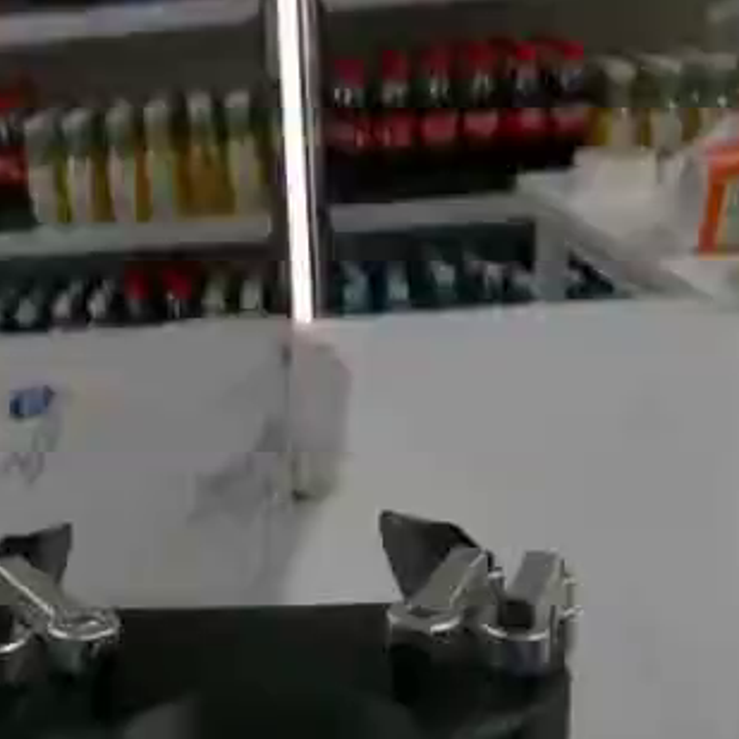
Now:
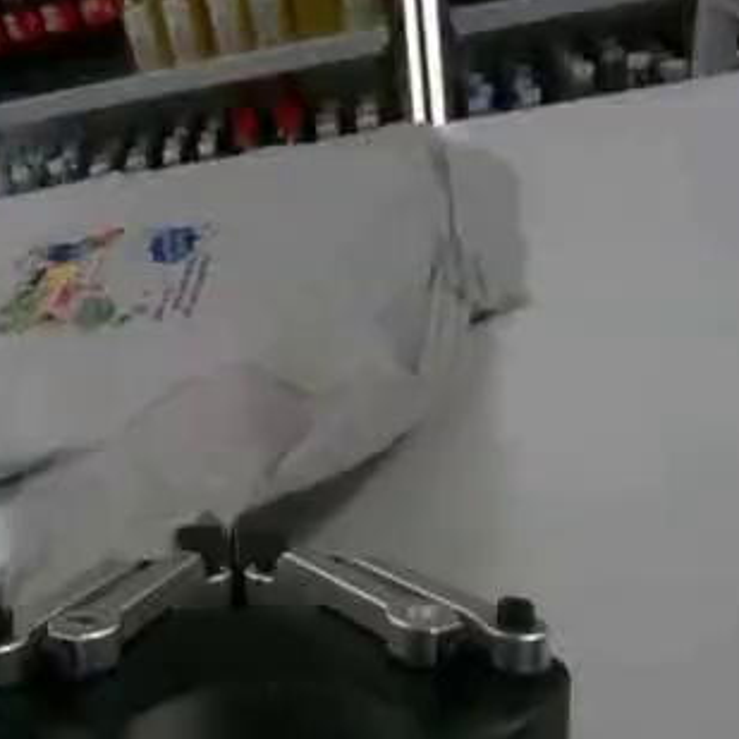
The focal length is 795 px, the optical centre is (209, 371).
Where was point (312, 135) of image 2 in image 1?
[196, 305]
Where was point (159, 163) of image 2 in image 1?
[46, 318]
